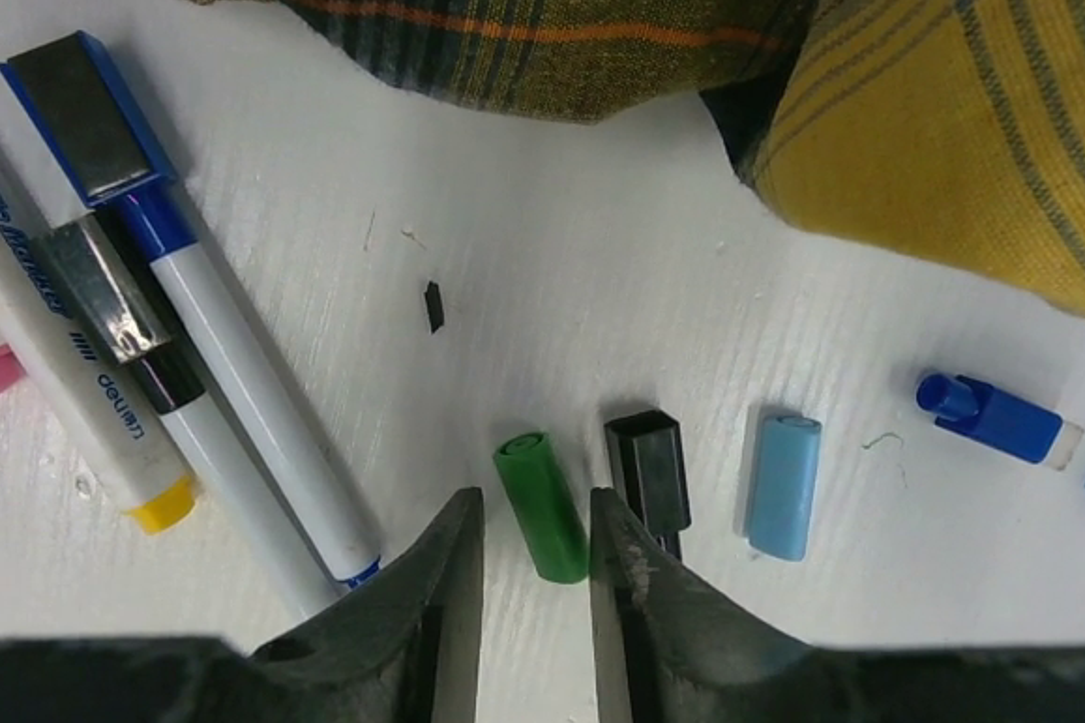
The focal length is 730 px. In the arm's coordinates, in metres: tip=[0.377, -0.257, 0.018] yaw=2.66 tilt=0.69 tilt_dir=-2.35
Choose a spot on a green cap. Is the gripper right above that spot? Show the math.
Green cap: at (538, 491)
Where the gripper would land: (535, 505)
Gap right in the image ≈ 0.000 m
Gap up in the image ≈ 0.004 m
Image right, in the arm's axes = (cos(yaw), sin(yaw)) = (cos(2.66), sin(2.66)) = (-0.886, 0.463)
Image up, in the arm's axes = (-sin(yaw), cos(yaw)) = (-0.463, -0.886)
Move = gap right · image right + gap up · image up = 0.000 · (-0.886, 0.463) + 0.004 · (-0.463, -0.886) = (-0.002, -0.004) m
New position = tip + move = (0.377, -0.257) + (-0.002, -0.004) = (0.375, -0.261) m
Length of the move = √((-0.002)² + (-0.004)²) = 0.004 m
Lined up (within 0.02 m)? 0.004 < 0.02, so yes
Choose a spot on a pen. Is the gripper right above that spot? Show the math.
Pen: at (68, 83)
Where the gripper would land: (535, 505)
Gap right in the image ≈ -0.072 m
Gap up in the image ≈ 0.075 m
Image right, in the arm's axes = (cos(yaw), sin(yaw)) = (cos(2.66), sin(2.66)) = (-0.886, 0.463)
Image up, in the arm's axes = (-sin(yaw), cos(yaw)) = (-0.463, -0.886)
Move = gap right · image right + gap up · image up = -0.072 · (-0.886, 0.463) + 0.075 · (-0.463, -0.886) = (0.029, -0.100) m
New position = tip + move = (0.377, -0.257) + (0.029, -0.100) = (0.406, -0.357) m
Length of the move = √(0.029² + (-0.100)²) = 0.104 m
Lined up (within 0.02 m)? 0.104 ≥ 0.02, so no
